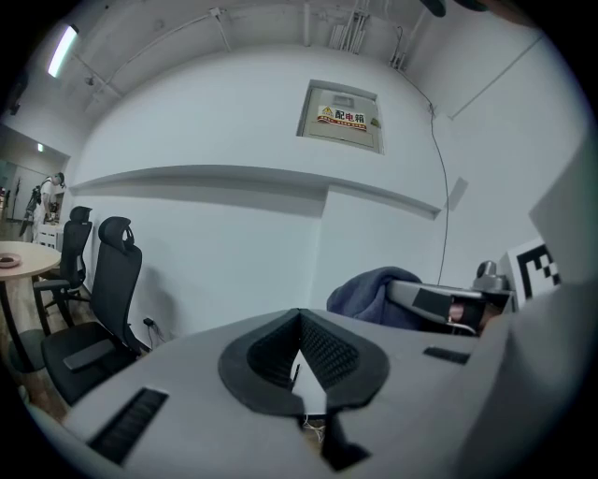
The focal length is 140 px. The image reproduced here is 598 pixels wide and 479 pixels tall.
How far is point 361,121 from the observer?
0.637m

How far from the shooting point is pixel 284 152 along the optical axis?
571mm

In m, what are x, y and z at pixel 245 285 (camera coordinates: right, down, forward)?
(-0.287, 0.249, 0.708)

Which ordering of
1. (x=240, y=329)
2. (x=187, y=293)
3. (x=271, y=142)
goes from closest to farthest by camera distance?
(x=240, y=329), (x=271, y=142), (x=187, y=293)

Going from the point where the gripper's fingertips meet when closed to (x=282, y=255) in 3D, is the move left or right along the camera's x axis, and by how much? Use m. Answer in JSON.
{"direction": "left", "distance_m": 0.092}

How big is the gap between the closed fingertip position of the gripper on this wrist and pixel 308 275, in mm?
618

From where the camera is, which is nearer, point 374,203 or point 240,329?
point 240,329

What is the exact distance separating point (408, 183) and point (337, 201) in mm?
389

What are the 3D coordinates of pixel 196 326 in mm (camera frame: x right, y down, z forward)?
(-647, 556, 691)

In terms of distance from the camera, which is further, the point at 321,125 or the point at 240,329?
the point at 321,125

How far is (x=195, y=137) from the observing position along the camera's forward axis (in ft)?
1.874

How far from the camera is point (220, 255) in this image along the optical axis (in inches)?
28.05

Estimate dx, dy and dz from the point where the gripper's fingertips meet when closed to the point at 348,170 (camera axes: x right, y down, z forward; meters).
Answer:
(0.210, -0.358, 0.461)

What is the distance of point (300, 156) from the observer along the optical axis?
571 millimetres

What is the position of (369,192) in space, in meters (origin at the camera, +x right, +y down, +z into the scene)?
(0.337, -0.225, 0.615)

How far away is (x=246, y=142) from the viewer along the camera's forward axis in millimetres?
571

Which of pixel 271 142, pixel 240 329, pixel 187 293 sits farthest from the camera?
pixel 187 293

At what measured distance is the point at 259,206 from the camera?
2.376ft

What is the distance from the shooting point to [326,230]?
2.032 ft

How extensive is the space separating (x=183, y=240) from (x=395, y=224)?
1184mm

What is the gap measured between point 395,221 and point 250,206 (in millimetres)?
752

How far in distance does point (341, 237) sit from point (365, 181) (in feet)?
0.896

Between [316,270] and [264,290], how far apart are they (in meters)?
0.301

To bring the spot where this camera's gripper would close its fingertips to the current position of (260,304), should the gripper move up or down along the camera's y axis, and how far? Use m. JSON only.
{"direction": "down", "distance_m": 0.298}

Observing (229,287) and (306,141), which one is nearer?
(306,141)

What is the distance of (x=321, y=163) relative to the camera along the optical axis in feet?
1.871

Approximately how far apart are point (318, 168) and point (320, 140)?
0.157m
